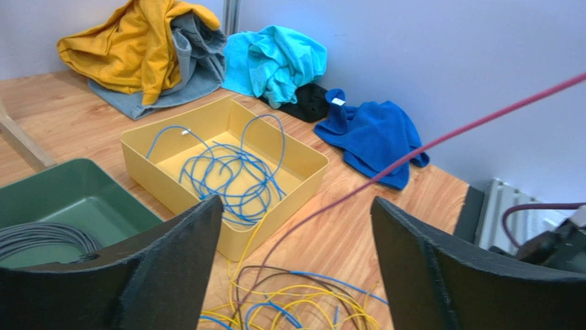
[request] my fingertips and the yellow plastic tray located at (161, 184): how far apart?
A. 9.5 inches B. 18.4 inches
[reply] A. 9.5 inches
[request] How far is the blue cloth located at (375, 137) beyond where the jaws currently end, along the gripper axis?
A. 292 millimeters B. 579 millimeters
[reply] A. 292 millimeters
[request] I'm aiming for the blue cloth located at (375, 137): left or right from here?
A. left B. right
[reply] B. right
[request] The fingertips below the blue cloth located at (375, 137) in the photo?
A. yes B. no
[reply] A. yes
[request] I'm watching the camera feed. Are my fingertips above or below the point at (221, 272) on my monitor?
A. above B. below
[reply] A. above
